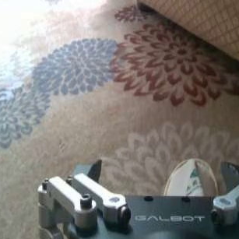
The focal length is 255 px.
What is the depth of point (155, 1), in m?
1.105
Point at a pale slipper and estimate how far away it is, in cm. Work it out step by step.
Pixel: (193, 179)
Opposite edges: (169, 177), (215, 177)
Size in pixels = 215 − 169 = 46 px
Real size ≈ 9.3 cm
Depth = focal length × real size / size in pixels = 255 × 9.3 / 46 = 51.6 cm
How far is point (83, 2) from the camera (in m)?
1.532
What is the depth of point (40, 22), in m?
1.357
